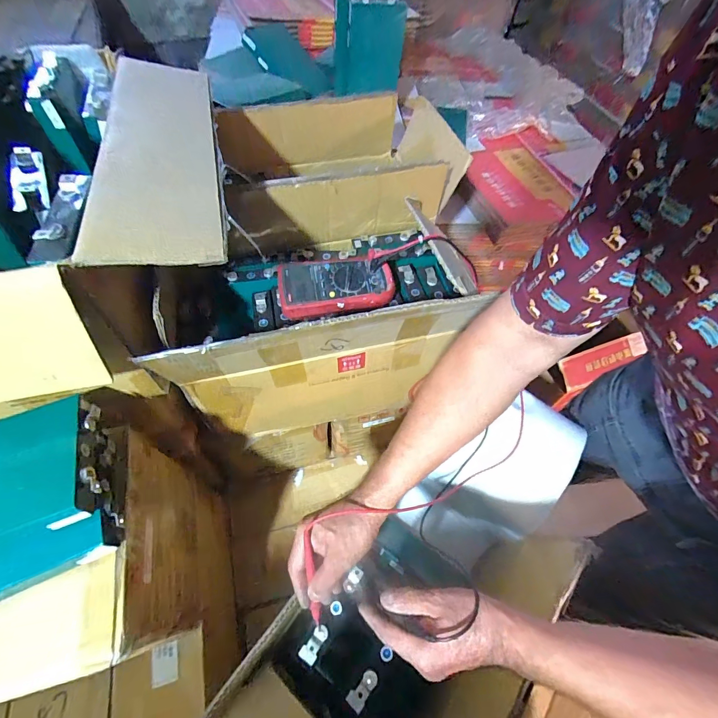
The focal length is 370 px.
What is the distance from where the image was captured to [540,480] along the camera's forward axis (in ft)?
2.029

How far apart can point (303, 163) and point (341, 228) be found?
249 millimetres

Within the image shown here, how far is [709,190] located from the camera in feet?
0.621

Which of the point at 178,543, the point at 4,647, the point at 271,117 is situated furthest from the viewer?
the point at 271,117

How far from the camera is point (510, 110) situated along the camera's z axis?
1.262 meters

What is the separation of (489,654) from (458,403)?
0.771ft

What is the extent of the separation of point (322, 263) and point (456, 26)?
73.41 inches

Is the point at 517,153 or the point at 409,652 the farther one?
the point at 517,153

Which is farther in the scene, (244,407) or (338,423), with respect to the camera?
(338,423)

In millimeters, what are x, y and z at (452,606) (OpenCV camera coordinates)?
(95, 251, 377)

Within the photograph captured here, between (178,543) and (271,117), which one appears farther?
(271,117)

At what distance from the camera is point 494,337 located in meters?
0.351

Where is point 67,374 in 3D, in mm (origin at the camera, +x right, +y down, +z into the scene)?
(-284, 15, 363)

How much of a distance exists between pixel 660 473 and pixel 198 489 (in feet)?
2.352

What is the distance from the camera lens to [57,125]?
503 mm

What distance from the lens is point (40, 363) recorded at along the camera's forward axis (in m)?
0.352

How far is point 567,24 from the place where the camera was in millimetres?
1823

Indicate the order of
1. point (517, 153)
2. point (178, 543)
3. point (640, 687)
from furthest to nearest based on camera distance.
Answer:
point (517, 153) > point (178, 543) > point (640, 687)

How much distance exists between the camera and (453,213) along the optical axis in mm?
1106

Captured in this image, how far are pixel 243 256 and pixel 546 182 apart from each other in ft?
3.246

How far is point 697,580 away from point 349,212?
28.23 inches

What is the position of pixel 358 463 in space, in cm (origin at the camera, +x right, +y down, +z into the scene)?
(-0.2, 25.8, 91.7)

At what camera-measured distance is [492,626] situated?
35.3 centimetres
